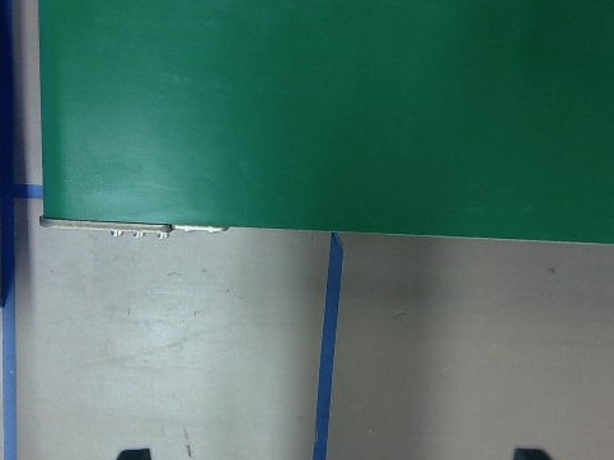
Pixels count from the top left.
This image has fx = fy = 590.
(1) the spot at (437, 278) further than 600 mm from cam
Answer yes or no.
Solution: no
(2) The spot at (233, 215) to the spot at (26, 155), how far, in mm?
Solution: 172
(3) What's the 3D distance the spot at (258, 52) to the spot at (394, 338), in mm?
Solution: 230
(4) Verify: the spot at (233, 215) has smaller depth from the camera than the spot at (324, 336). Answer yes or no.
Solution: yes
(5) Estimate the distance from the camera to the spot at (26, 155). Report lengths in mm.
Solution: 416
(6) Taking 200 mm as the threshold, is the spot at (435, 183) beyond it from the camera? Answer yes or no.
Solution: yes
